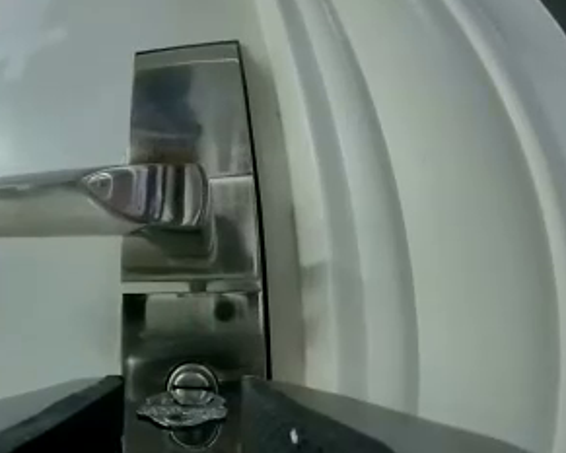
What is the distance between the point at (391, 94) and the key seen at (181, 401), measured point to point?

about 15.9 centimetres

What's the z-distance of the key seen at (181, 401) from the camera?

about 10.8 centimetres

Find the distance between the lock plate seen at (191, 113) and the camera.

about 14.7 centimetres

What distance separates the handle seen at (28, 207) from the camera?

about 6.5 centimetres

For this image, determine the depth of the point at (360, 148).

about 12.5 centimetres

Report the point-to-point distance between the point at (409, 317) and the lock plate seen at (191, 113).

about 13.6 centimetres

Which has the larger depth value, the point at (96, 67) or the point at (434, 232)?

the point at (96, 67)

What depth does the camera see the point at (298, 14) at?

about 14.8 centimetres

